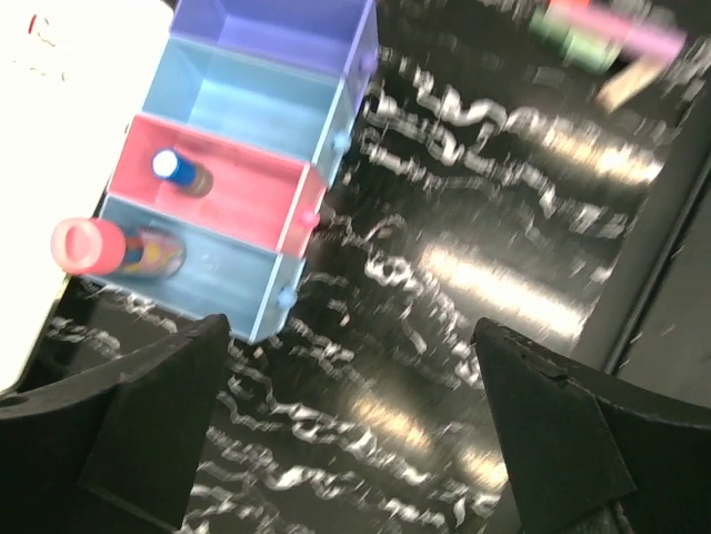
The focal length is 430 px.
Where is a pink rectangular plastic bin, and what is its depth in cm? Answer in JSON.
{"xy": [262, 200], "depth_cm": 42.4}
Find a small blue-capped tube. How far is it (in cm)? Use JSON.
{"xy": [171, 166], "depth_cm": 36.9}
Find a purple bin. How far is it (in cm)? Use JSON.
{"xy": [322, 36], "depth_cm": 42.5}
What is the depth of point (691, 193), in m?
0.388
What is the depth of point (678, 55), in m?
0.395
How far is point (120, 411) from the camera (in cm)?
8.3
